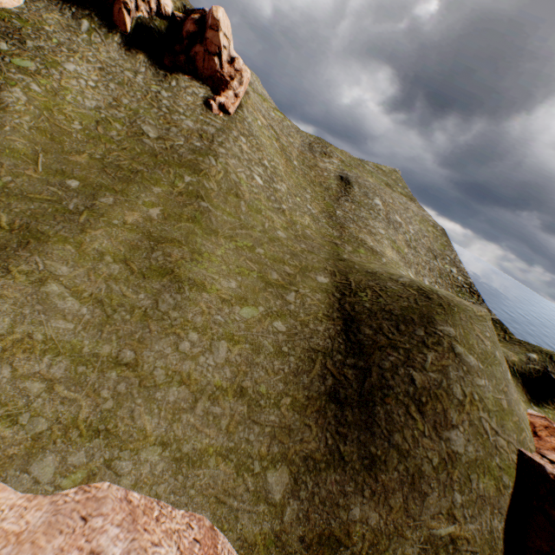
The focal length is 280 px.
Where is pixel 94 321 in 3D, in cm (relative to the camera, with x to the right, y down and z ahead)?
(-1001, 240, 1521)

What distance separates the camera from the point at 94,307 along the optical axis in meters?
15.6

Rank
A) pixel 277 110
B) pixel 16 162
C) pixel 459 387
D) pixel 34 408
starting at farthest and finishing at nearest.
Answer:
pixel 277 110 > pixel 16 162 > pixel 459 387 > pixel 34 408

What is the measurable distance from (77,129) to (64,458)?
81.9 feet

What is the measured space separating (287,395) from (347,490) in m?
5.56

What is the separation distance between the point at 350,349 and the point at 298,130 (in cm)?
5304

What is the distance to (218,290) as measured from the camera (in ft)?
64.7

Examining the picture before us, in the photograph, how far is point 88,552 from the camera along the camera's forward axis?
9.80 meters

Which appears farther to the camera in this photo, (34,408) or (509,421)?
(509,421)

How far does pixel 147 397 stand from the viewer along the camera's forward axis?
1416cm

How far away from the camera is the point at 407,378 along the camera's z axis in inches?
699

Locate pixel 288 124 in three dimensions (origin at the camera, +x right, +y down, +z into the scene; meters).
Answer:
(2.20, -31.13, 56.44)

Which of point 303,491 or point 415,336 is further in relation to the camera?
point 415,336

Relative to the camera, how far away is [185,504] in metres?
12.5

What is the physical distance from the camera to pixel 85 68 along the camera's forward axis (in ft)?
91.8

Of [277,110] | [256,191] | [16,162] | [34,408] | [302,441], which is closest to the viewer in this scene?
[34,408]

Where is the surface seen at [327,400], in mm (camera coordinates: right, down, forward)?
(3066, 7545, 17062)

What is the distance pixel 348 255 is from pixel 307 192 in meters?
14.1

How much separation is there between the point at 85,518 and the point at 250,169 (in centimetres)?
3090

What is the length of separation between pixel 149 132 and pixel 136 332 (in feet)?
71.3

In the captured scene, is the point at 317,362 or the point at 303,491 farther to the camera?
the point at 317,362

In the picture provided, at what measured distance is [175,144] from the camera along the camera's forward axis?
27.9 m

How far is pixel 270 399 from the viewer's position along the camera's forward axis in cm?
1672
